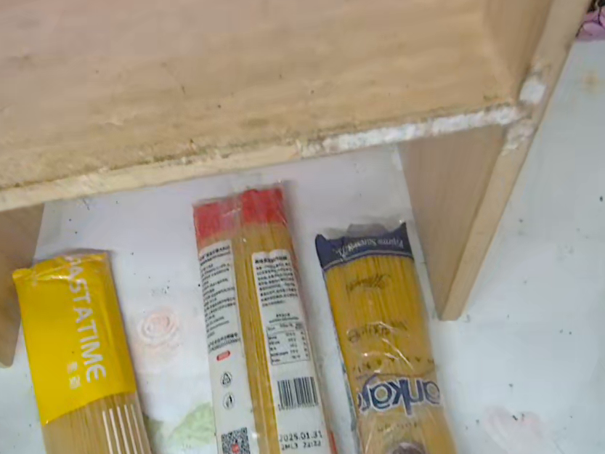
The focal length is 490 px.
Tell me the distance from the viewpoint to the red-ended pack at (270, 375).
35.3 cm or so.
I need to know if the side panels at (454, 238) is closer than 40 cm to the camera.
yes
What's the camera's distance to the surface at (144, 278)?
About 43.8 cm from the camera.
Which one's further back, the yellow-and-blue pack at (386, 358) or the surface at (473, 32)?
Farther: the yellow-and-blue pack at (386, 358)
Does the surface at (401, 40) sit beyond the 20 cm mark from the camera?
yes
The surface at (107, 132) further away than the surface at (25, 61)?
no
how about the surface at (489, 273), is it farther than 90 cm from the camera
no
How much is the distance from the red-ended pack at (270, 375) to the side panels at (454, 238)?
That's roughly 15.4 cm.
